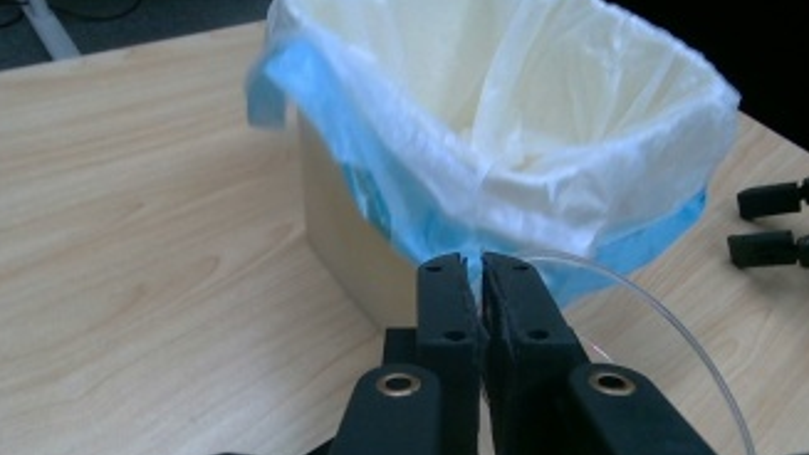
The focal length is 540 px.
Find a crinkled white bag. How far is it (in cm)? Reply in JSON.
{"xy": [513, 85], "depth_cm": 32.1}
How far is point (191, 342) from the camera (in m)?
0.277
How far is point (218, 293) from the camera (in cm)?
29.9
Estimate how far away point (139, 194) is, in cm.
33.5
